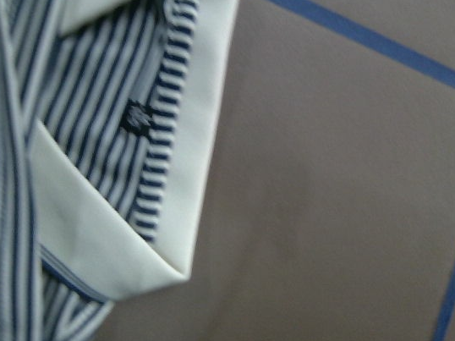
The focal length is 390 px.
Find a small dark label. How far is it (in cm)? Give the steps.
Position in the image: (135, 120)
Endpoints: (132, 133), (142, 105)
Apparent span = √((142 - 132)² + (133 - 105)²) = 30 px
Physical span ≈ 1.5 cm
Distance = focal length · physical span / apparent span = 390 · 1.5 / 30 = 19.5 cm
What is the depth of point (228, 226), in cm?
22.1
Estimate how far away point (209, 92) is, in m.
0.209
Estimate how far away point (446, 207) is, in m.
0.253
